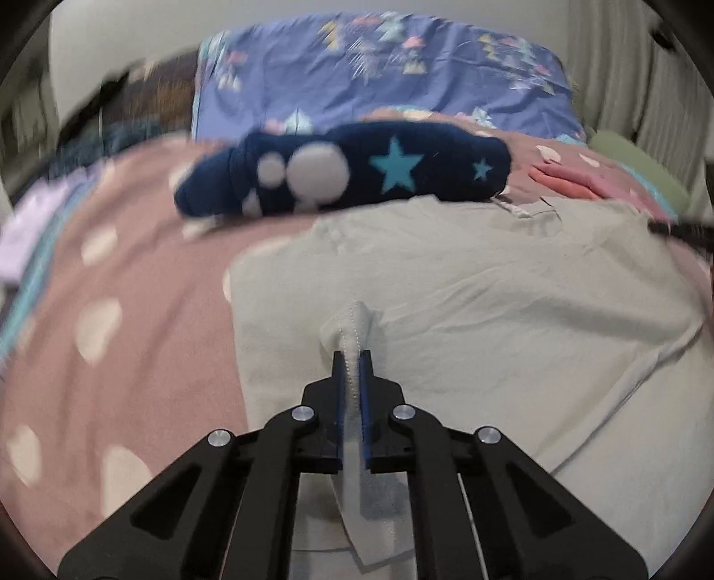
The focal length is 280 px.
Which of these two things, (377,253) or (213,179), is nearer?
(377,253)

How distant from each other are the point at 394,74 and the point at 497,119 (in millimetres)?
382

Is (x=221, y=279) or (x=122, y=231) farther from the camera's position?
(x=122, y=231)

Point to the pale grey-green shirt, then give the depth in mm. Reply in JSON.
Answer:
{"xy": [469, 290], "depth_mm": 158}

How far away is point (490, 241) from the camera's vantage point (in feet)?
0.652

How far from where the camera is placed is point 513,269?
6.62 inches

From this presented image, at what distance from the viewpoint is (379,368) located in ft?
0.422

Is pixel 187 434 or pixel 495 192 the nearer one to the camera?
pixel 187 434

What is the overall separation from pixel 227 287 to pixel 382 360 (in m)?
0.123

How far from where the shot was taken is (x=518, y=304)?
0.488 ft

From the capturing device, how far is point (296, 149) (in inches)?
9.38

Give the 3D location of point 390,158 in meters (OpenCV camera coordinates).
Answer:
(0.036, -0.129, 0.247)

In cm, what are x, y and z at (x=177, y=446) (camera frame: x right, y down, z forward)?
(-9.5, 8.4, 10.9)

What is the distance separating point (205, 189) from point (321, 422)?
0.260 metres

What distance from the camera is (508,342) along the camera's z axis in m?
0.134

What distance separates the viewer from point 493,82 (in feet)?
2.273

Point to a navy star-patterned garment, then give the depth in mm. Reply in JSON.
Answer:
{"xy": [348, 171], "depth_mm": 251}

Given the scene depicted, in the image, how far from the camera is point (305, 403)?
0.085m

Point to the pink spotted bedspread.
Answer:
(112, 290)

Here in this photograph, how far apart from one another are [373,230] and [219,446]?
0.185m
